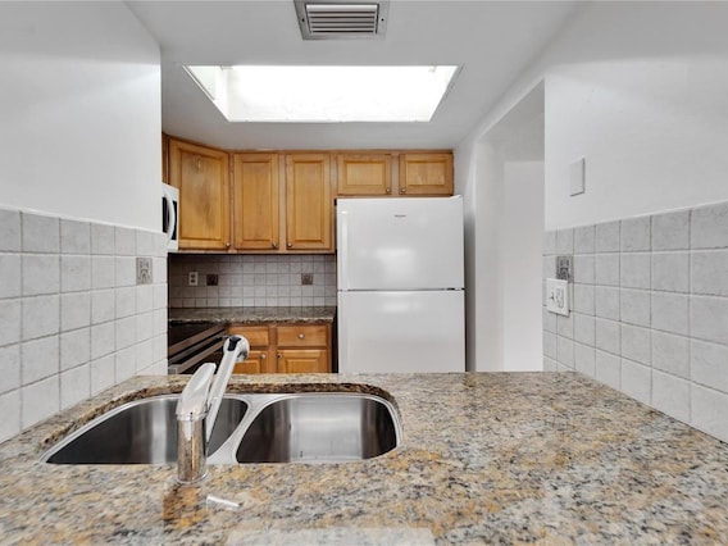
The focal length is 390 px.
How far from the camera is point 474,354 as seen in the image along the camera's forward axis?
2368 millimetres

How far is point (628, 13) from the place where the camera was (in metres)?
1.00

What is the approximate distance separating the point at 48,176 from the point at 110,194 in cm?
24

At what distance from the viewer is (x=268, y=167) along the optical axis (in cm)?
282

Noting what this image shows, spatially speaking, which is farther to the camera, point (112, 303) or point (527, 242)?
point (527, 242)

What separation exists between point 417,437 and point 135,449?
77 centimetres

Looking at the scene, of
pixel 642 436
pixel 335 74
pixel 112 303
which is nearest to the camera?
pixel 642 436

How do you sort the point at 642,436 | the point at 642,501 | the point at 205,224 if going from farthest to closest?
the point at 205,224 > the point at 642,436 > the point at 642,501

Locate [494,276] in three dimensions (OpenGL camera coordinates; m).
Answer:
(0.80, -0.02, -2.36)

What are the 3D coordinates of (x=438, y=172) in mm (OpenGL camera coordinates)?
(547, 732, -2811)

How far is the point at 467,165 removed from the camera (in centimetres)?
249

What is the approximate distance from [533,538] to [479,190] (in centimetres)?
209

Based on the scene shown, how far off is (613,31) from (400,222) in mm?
1364

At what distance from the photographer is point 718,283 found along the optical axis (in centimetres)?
75

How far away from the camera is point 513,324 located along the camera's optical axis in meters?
2.37

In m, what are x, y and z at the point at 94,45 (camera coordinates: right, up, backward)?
(-0.73, 0.62, -1.06)

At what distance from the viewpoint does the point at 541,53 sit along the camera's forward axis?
57.7 inches

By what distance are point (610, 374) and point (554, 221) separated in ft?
1.88

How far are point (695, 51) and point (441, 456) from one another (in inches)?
38.2

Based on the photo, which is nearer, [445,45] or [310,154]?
[445,45]

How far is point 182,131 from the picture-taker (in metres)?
2.38

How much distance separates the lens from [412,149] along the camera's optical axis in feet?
9.17

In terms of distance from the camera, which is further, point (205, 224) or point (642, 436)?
point (205, 224)
